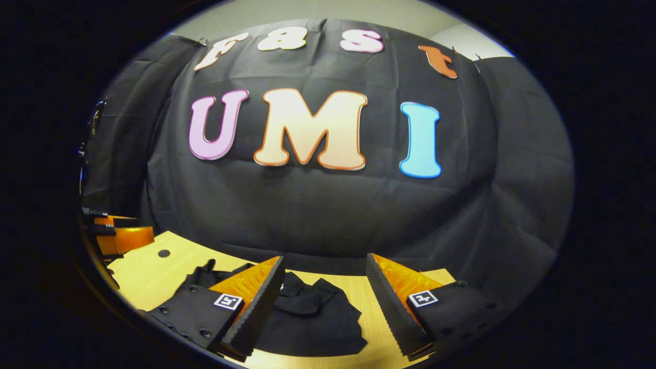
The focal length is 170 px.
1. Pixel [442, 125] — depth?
It's roughly 50.1 cm from the lens.
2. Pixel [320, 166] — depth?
It's roughly 52.1 cm from the lens.
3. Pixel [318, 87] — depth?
It's roughly 50.5 cm from the lens.
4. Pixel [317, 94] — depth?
It's roughly 50.6 cm from the lens.
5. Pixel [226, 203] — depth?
It's roughly 53.8 cm from the lens.
